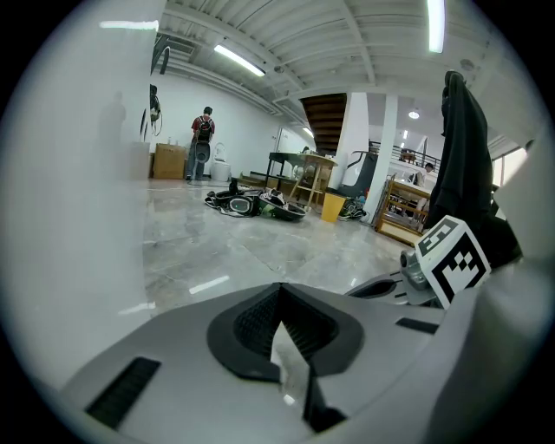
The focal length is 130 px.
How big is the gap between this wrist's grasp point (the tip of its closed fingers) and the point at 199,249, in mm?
476

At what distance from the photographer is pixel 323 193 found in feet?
7.516

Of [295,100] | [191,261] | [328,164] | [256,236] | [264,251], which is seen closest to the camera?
[191,261]

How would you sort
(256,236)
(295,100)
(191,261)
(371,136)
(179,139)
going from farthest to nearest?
(371,136), (295,100), (179,139), (256,236), (191,261)

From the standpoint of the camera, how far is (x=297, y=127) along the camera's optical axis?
148.77 inches

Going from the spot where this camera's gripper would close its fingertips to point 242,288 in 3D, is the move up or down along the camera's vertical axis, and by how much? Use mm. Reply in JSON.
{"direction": "down", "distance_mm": 149}

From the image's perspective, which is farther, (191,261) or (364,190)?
(364,190)

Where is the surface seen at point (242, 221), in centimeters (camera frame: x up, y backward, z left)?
(-1.4, -82.9, 22.4)

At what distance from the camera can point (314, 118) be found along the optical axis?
8.965ft

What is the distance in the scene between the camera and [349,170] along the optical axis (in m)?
2.294

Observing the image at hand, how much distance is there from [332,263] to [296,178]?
2.152 meters

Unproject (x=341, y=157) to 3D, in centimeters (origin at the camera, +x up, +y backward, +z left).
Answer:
(117.7, -221.1, -121.1)

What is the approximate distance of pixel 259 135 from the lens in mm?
3285

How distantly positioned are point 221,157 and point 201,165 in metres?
0.734

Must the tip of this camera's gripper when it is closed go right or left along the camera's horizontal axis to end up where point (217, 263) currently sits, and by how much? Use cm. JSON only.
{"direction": "left", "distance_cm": 21.8}

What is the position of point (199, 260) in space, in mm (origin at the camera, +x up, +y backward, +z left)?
(-144, -408, 272)

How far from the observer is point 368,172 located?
2015mm

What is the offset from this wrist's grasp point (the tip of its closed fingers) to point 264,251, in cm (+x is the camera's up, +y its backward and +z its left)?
(-8.9, -45.2, 6.2)

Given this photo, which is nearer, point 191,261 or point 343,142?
point 191,261

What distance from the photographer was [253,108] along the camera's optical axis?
9.276ft

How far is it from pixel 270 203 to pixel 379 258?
83.8 cm

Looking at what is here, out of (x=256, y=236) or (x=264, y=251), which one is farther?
(x=256, y=236)

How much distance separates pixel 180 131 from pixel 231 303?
3183 mm

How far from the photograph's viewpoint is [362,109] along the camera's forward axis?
204.4 cm

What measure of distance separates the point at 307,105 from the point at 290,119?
0.997m

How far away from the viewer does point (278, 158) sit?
2321 millimetres

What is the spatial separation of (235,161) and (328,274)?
11.055 feet
